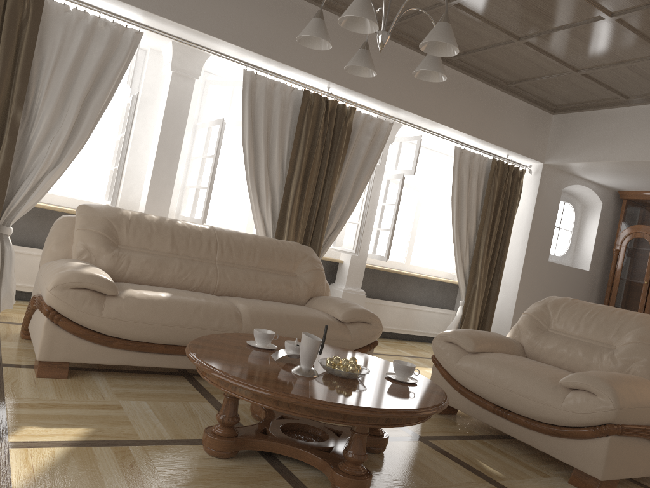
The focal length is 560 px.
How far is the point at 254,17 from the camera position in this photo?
4.41 metres

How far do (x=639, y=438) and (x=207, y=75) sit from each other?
4.45m

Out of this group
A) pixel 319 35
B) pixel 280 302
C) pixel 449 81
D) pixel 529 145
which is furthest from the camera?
pixel 529 145

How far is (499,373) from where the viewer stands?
3236mm

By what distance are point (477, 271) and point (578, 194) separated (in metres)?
1.96

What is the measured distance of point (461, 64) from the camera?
5410 millimetres

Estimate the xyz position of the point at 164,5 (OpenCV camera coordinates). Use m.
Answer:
(-1.16, -1.72, 4.06)

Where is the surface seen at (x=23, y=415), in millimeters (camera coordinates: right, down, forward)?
(-1233, 699, 2299)

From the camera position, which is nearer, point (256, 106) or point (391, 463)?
point (391, 463)

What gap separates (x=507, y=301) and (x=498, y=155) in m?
1.66

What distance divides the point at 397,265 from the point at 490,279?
42.7 inches

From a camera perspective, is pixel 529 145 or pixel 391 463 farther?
pixel 529 145

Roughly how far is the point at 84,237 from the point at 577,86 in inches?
182

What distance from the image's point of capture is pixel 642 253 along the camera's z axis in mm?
6663

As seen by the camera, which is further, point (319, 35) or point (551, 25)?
point (551, 25)

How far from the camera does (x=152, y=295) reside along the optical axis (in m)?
3.09

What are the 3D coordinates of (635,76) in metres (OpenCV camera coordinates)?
(2.72, -1.46, 4.93)

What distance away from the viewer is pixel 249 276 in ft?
12.7

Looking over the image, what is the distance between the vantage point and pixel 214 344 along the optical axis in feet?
8.21

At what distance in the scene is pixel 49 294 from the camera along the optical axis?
276cm

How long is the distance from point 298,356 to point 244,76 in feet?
9.48

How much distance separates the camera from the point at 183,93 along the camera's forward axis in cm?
472

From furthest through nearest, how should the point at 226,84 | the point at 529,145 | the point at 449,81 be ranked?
the point at 529,145 > the point at 449,81 > the point at 226,84
